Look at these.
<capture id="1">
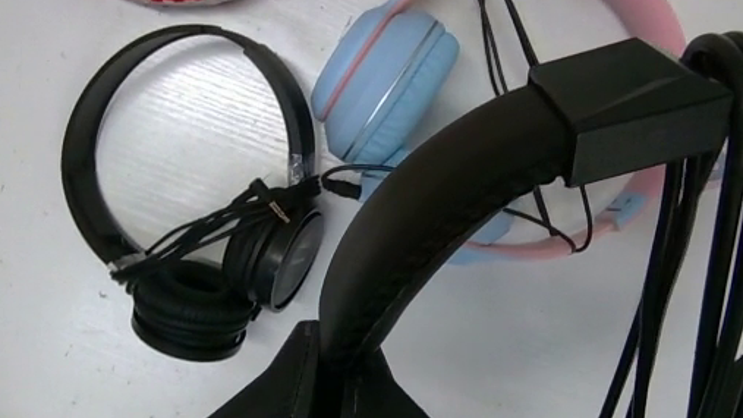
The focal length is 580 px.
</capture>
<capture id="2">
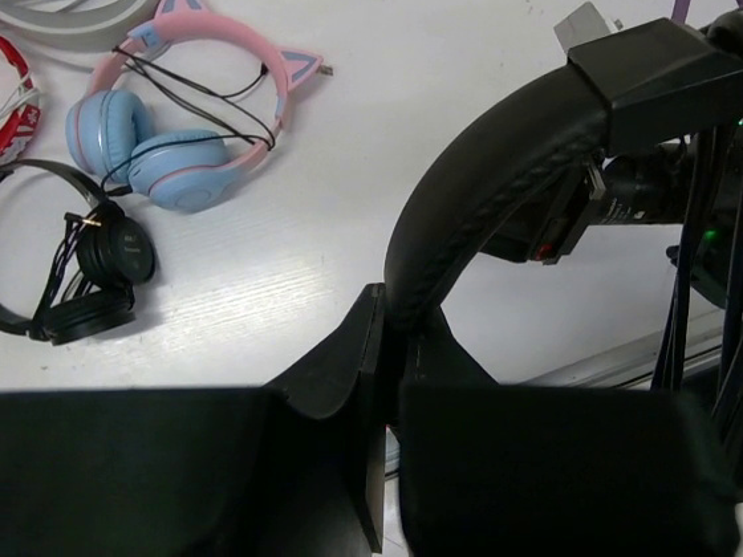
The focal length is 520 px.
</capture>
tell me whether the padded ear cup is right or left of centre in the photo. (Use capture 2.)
left

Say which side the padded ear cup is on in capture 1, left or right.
left

